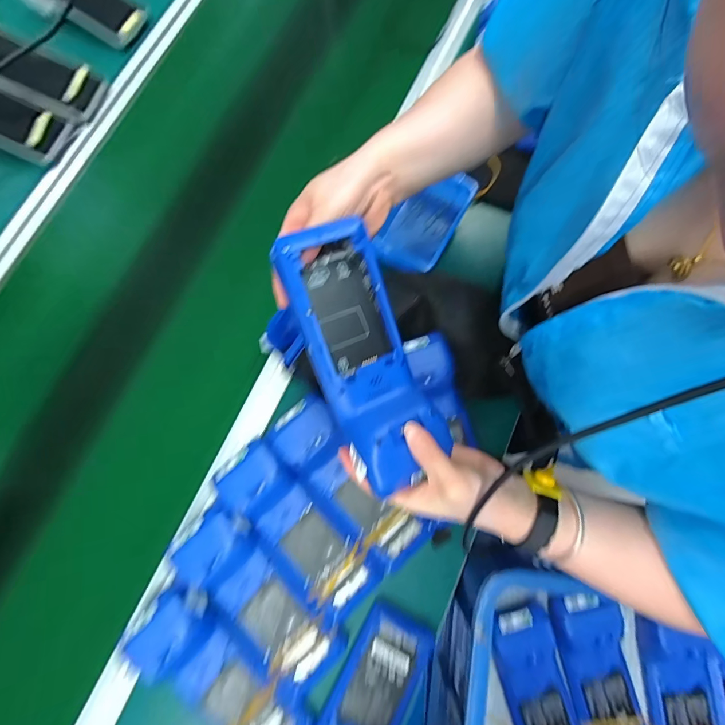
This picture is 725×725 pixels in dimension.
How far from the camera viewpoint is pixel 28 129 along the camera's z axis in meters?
0.57

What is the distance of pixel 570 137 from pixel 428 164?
0.380 feet

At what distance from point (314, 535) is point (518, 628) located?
0.28 meters

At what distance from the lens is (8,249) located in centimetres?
55.6

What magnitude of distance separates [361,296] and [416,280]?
0.18 metres

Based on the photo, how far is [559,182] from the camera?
282 millimetres

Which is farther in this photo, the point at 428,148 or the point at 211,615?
the point at 211,615

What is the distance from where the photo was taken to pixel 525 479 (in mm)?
321

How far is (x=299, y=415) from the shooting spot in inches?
17.45

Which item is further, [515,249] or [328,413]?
[328,413]

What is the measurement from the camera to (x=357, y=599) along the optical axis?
43.3 cm

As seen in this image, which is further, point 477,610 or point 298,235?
point 477,610

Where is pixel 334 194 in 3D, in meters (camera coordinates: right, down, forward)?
(-0.023, -0.137, 0.308)

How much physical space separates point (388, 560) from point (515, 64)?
0.51 meters

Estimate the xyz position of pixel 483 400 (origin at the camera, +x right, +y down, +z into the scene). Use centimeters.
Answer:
(16.1, 5.1, 49.3)

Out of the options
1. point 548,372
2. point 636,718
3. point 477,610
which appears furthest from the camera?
point 636,718

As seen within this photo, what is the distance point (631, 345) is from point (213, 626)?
1.614 ft

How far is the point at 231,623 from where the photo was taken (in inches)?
16.55

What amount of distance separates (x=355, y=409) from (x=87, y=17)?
2.469 ft

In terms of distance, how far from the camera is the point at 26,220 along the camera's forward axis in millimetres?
553

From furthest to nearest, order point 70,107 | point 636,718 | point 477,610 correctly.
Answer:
point 70,107, point 636,718, point 477,610

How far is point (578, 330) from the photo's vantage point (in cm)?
27.3

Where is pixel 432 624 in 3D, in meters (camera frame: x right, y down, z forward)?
(0.082, 0.307, 0.433)
